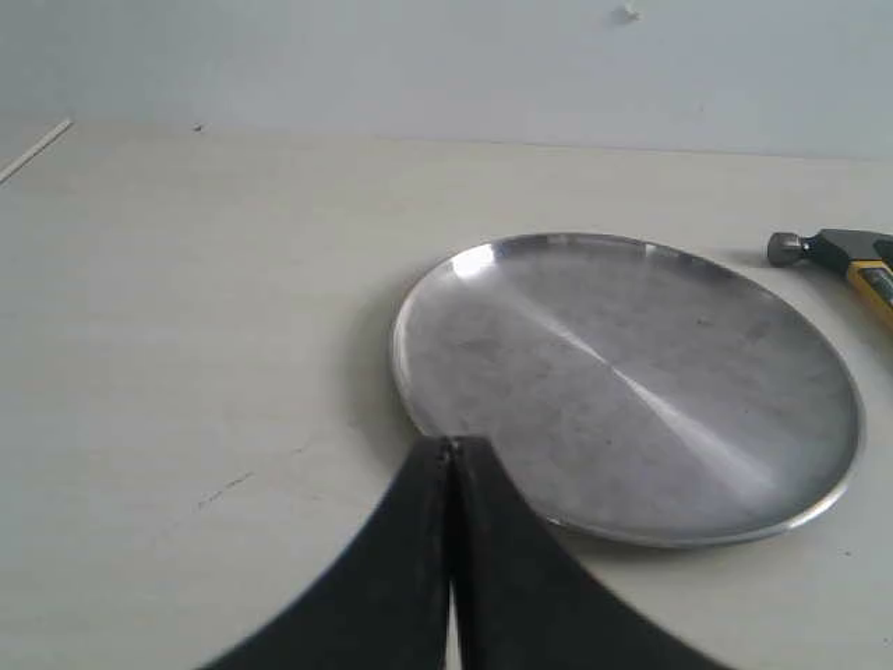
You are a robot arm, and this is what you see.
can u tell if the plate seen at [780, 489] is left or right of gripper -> right
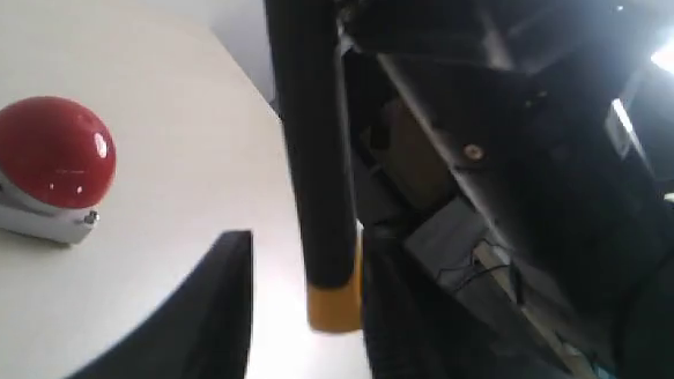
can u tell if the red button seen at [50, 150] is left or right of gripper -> left
